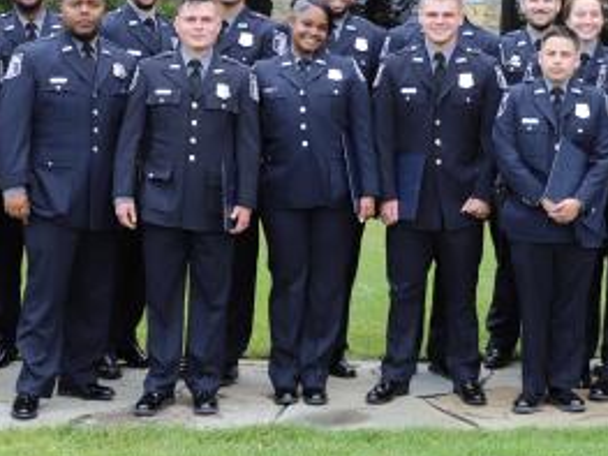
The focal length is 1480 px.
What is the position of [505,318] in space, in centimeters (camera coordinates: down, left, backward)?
(51, -115, -844)

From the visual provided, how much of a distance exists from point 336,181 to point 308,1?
0.91m

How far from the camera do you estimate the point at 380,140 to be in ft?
23.7

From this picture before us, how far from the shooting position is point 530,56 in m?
7.85

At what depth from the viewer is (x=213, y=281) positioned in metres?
7.09

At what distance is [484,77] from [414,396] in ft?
5.40

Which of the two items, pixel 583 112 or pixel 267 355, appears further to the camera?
pixel 267 355

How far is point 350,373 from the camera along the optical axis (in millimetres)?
8033

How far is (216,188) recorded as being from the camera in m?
6.96

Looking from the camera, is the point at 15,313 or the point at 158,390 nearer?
the point at 158,390

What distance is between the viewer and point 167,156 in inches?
273

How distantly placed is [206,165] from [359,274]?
4735 mm

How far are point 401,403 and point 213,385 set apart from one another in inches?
37.4

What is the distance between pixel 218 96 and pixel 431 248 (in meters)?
1.36

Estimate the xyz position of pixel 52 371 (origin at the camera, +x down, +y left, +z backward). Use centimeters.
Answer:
(67, 119, -707)

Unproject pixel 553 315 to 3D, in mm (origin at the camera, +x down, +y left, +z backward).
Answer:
(430, -1223, -7222)

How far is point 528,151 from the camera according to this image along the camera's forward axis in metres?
7.00

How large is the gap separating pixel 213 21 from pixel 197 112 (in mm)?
430

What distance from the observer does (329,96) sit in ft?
23.5

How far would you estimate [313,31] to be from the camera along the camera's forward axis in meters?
7.15

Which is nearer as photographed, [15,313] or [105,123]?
[105,123]
